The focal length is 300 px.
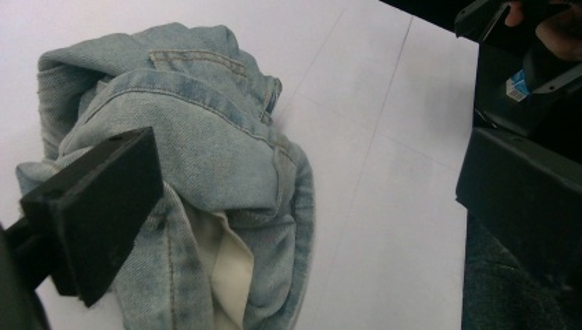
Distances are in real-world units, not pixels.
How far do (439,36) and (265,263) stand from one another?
42.0cm

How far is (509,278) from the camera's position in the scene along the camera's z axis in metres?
0.230

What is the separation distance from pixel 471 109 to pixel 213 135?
34.4 cm

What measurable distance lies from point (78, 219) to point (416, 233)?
25.6 centimetres

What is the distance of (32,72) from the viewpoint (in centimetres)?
25.6

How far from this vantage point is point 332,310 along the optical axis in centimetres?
21.1

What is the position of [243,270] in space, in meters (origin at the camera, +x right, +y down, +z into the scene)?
(-0.023, 0.050, 0.142)

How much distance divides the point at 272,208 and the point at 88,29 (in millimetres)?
292

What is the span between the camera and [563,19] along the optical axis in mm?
247

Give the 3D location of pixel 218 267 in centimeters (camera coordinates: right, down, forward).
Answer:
(-3.4, 4.8, 14.1)

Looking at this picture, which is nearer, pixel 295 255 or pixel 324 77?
pixel 295 255

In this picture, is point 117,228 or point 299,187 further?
point 299,187

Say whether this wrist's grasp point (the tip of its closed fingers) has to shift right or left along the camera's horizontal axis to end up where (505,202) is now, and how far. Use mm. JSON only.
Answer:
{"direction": "right", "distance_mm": 49}

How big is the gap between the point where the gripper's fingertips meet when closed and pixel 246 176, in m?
0.038

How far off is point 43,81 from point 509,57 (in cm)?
112.1

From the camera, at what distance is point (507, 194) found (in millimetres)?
74

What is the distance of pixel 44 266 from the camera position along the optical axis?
54mm

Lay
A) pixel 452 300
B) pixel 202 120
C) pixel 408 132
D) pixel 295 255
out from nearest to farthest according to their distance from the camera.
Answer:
pixel 202 120 → pixel 295 255 → pixel 452 300 → pixel 408 132

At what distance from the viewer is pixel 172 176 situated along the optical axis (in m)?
0.127

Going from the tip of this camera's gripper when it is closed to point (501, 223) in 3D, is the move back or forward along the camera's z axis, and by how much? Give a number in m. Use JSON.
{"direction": "back", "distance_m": 0.032}

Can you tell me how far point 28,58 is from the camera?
0.263m

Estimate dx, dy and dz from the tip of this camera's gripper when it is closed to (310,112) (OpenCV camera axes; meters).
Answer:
(0.015, -0.049, 0.193)

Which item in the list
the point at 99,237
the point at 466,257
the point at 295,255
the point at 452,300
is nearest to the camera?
the point at 99,237

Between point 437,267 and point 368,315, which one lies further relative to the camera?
point 437,267

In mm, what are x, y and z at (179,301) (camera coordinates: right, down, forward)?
(-49, 59, 129)

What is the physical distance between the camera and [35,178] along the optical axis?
0.450 ft

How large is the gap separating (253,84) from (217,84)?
0.052 meters
